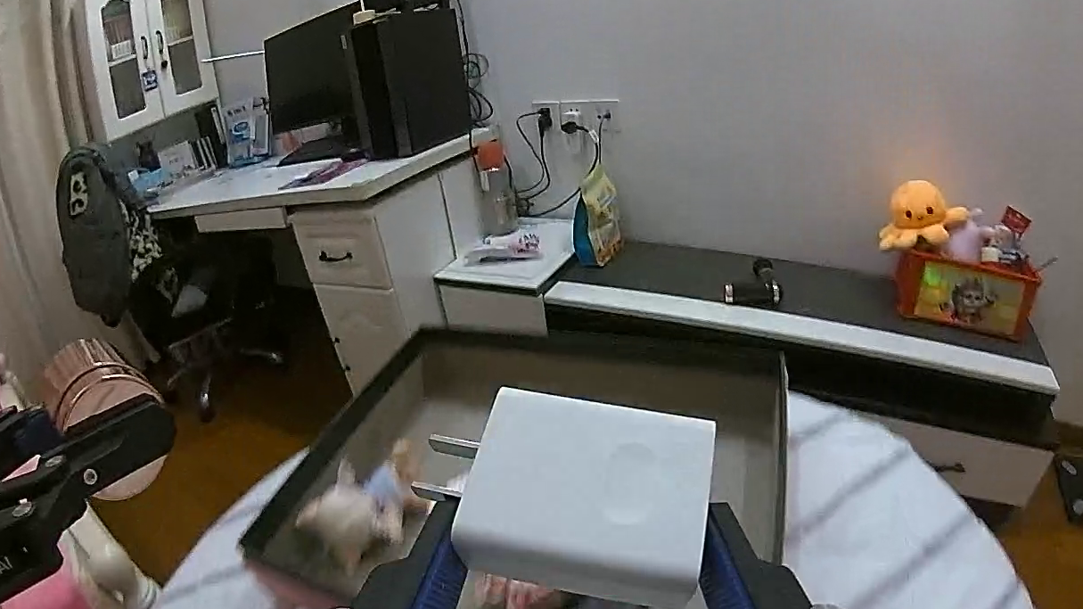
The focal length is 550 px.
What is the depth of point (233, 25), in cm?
157.6
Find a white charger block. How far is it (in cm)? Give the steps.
Pixel: (581, 497)
Edges: (468, 477), (705, 517)
Size in the image = √((705 − 468)² + (517 − 477)²) = 240 px
Actual size ≈ 4.9 cm
Depth = focal length × actual size ÷ size in the image = 550 × 4.9 ÷ 240 = 11.2 cm
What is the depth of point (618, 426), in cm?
12.0
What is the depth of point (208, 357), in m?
1.712
